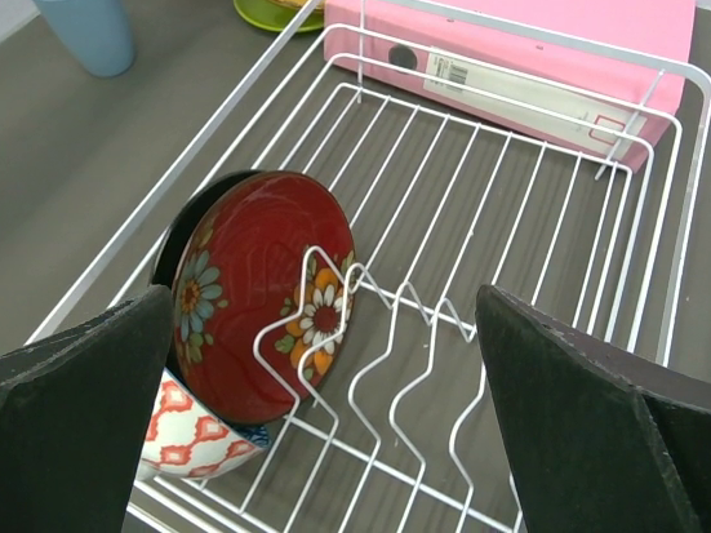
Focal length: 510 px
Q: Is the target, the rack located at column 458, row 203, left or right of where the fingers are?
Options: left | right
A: right
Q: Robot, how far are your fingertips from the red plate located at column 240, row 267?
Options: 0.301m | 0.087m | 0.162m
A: 0.162m
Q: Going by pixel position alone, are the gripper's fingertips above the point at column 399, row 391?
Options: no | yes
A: yes
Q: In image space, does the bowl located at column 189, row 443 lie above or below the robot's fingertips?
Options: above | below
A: below
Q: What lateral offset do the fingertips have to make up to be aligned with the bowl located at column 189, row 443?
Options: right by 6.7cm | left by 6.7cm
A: left by 6.7cm
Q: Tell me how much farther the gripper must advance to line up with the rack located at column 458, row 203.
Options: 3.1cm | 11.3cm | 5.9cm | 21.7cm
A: 21.7cm
